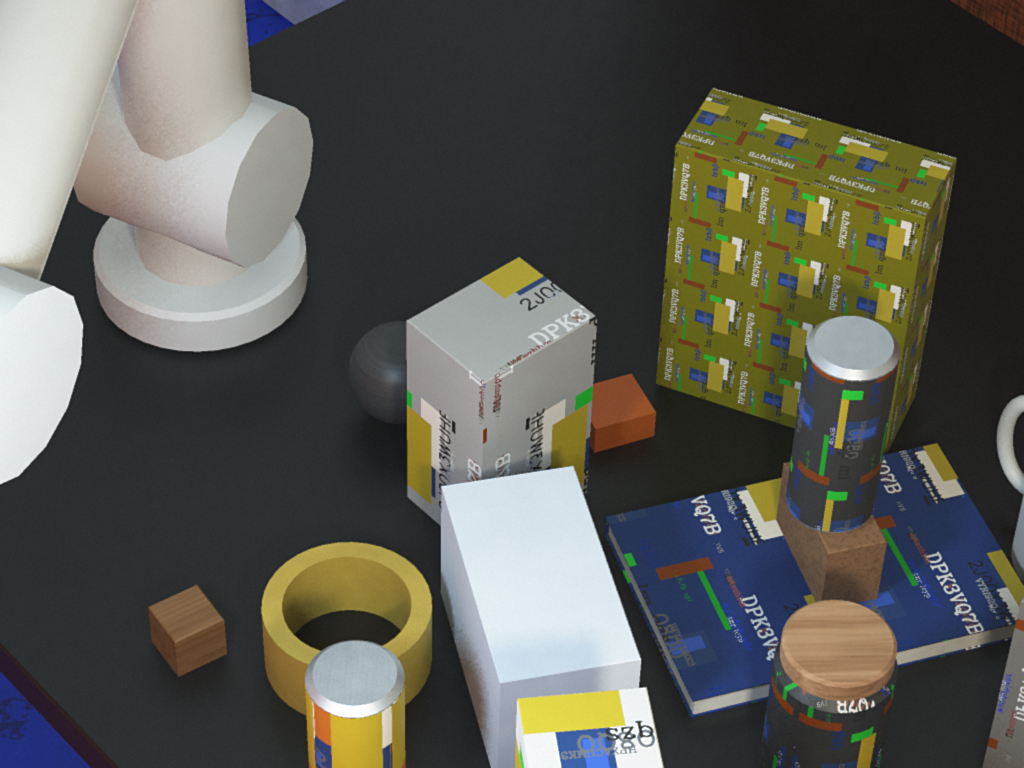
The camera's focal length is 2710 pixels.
Query: What's the as-the-crow-flies distance from the box near (793, 251) to pixel (287, 89)? (Unit: feet)
Result: 1.7 ft
Query: Distance from camera to the box near (793, 251) minus distance to the jar near (830, 689): what is it? (Unit: feet)
Result: 0.7 ft
Query: At what distance from the camera does the block near (619, 413) appear? (Unit: feet)
Result: 5.7 ft
